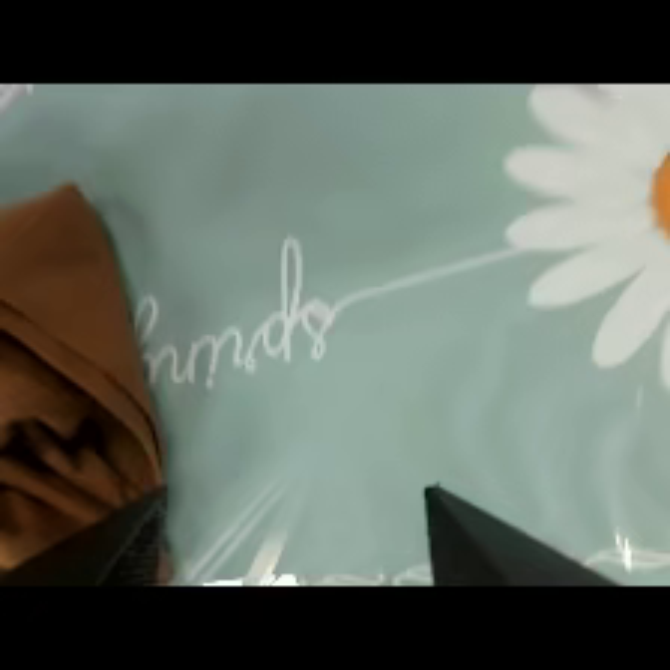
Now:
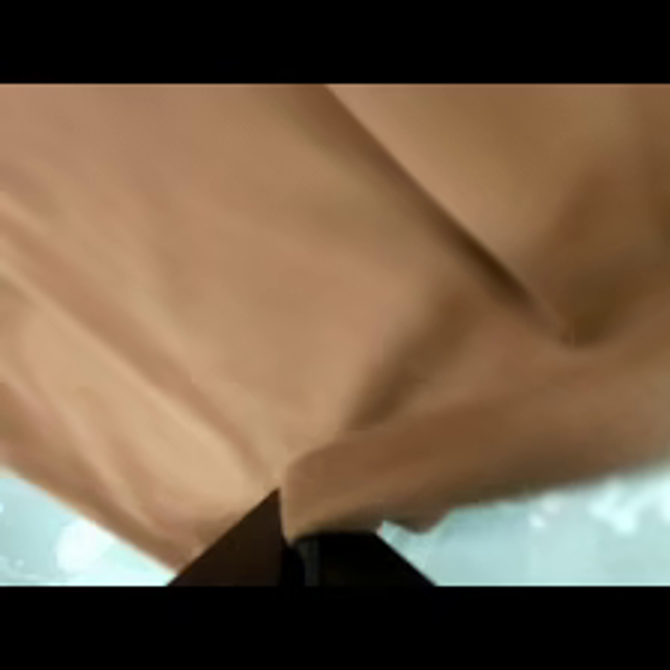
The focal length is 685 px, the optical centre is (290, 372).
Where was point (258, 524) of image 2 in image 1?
on the gripper
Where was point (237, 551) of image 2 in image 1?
on the gripper
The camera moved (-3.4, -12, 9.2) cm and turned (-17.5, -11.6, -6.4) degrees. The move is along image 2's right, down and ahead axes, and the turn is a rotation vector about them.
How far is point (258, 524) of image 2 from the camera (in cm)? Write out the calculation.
Match in image 1: it moves with the camera, so can't triangulate
Depth by eye ≈ 16.3 cm
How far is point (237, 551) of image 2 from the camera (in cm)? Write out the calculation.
Match in image 1: it moves with the camera, so can't triangulate
Depth by eye ≈ 14.7 cm
